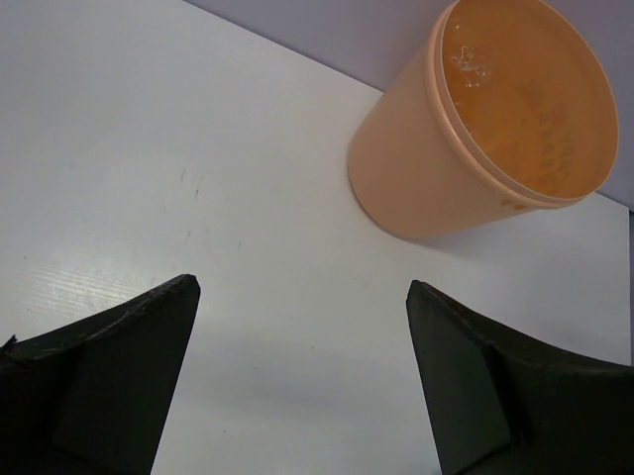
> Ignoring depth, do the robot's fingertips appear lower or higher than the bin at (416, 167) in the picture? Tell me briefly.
The robot's fingertips are lower in the picture.
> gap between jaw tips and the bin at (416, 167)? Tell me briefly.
My estimate: 30.0 centimeters.
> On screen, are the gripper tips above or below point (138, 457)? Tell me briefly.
In the image, the gripper tips are above point (138, 457).
